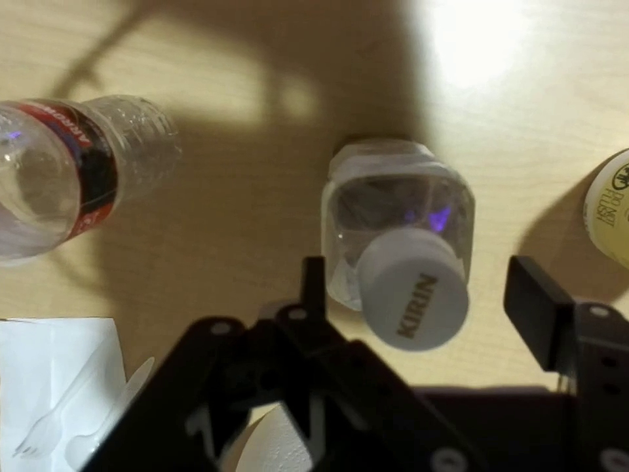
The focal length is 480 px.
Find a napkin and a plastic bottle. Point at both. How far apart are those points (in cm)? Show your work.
Napkin: pixel (46, 348), depth ≈ 37.9 cm
Plastic bottle: pixel (29, 166), depth ≈ 18.0 cm
Offset across the image ≈ 16.1 cm
Depth offset = 37.9 - 18.0 = 19.9 cm
Total distance = sqrt(offset across the image^2 + depth offset^2) = sqrt(16.1^2 + 19.9^2) = 25.6 cm
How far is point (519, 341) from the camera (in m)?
0.375
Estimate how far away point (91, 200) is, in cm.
20.7
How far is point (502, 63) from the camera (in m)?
0.315
